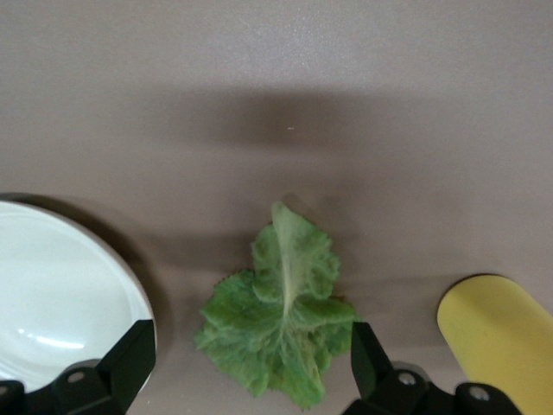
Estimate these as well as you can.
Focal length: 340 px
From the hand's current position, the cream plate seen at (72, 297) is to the left.
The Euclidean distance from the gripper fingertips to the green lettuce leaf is 82 mm.
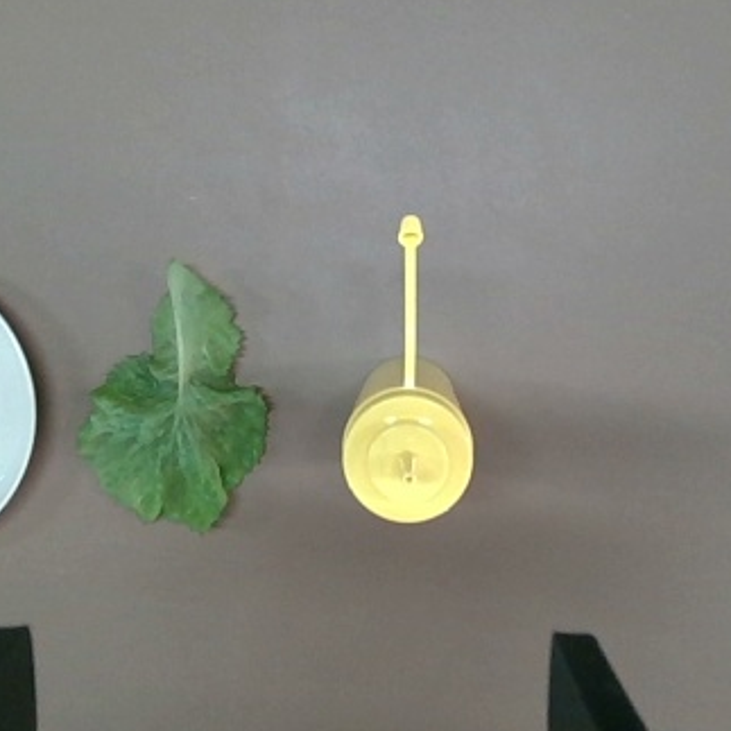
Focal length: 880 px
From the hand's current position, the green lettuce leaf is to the left.
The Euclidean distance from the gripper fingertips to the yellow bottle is 244 mm.
